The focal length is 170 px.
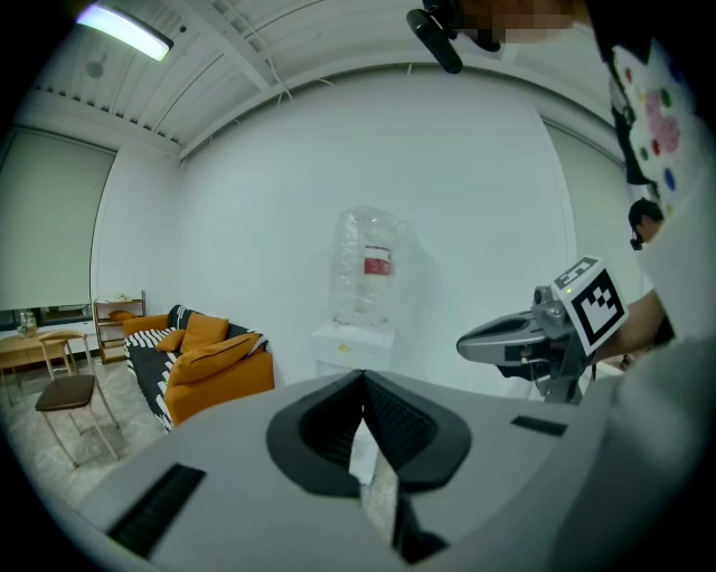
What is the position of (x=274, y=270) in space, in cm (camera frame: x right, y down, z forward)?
(-52.9, -9.4, 98.1)

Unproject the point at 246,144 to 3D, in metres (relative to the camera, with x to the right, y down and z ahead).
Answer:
(-1.046, -1.314, 1.108)

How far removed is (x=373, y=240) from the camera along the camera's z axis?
587 millimetres

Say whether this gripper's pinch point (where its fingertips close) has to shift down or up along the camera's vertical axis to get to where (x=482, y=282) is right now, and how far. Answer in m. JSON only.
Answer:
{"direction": "up", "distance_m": 0.072}

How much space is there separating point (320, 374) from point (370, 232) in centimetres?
56.4

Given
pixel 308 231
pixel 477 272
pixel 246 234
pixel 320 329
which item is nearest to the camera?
pixel 320 329

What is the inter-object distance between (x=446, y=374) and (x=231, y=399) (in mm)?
1127

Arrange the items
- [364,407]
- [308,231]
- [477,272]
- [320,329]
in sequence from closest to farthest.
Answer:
1. [364,407]
2. [320,329]
3. [477,272]
4. [308,231]

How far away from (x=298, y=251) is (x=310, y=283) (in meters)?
0.202

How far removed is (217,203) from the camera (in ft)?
3.845

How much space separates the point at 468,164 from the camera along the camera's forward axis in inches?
27.37

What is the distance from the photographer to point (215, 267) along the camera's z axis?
1.149 metres

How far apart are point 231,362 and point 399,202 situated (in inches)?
47.29

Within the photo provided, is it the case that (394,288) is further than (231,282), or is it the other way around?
(231,282)

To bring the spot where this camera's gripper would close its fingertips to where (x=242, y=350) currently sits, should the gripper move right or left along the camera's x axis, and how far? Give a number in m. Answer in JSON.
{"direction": "left", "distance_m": 0.665}

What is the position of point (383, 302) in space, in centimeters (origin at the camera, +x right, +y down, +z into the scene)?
(9.1, 6.3, 64.8)

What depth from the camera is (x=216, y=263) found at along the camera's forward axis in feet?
3.758

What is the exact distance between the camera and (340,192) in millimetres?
872

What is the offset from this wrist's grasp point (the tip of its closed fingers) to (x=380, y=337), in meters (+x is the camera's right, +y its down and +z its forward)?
(0.068, 0.134, 0.479)

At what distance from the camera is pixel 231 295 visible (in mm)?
1092

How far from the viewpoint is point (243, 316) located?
1058 mm

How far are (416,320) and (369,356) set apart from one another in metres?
0.353

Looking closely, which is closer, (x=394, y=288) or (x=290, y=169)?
(x=394, y=288)

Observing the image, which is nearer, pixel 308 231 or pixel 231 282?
pixel 308 231

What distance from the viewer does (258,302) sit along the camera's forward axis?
1016 millimetres

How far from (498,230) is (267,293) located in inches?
53.09

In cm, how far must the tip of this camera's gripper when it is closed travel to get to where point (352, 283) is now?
49.2
